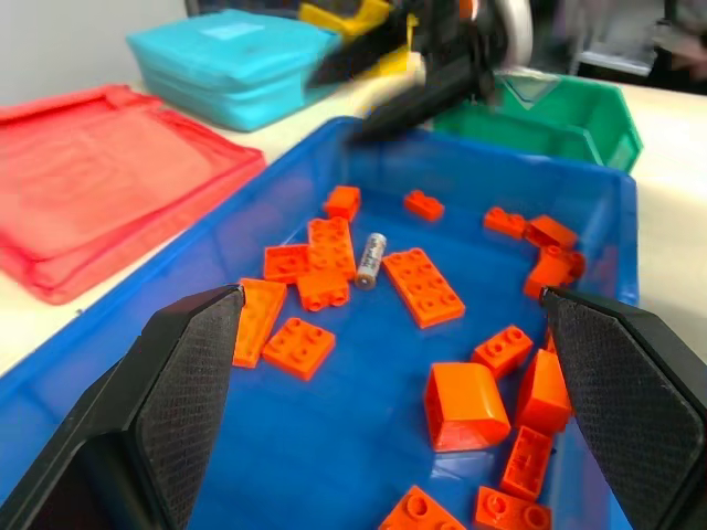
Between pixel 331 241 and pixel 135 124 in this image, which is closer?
pixel 331 241

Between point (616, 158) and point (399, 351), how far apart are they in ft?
0.92

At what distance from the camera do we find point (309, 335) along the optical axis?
247mm

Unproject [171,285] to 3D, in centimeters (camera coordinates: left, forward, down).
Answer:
(9.6, 23.3, 0.9)

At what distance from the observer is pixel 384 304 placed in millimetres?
280

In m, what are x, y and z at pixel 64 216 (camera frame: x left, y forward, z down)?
(0.227, 0.342, -0.041)

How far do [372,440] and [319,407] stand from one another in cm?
3.2

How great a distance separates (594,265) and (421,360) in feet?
0.43

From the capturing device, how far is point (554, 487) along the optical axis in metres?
0.19

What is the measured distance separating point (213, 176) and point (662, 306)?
367 mm

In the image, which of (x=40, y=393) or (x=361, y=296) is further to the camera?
(x=361, y=296)

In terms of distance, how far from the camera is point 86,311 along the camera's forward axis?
0.20 meters

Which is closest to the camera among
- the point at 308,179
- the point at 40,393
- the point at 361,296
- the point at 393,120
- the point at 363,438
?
the point at 40,393

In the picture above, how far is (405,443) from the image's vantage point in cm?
21.2

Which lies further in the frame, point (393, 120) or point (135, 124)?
point (135, 124)

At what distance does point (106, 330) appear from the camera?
201 millimetres

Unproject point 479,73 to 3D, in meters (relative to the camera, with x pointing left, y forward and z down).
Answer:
(-0.069, 0.232, -0.105)

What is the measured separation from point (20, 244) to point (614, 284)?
38.9 centimetres

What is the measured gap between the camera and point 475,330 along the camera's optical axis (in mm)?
263

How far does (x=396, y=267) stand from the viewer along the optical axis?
29.4cm

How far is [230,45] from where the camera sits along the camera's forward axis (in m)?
0.50

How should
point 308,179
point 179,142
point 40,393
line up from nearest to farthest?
point 40,393
point 308,179
point 179,142

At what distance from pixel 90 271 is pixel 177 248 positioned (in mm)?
108
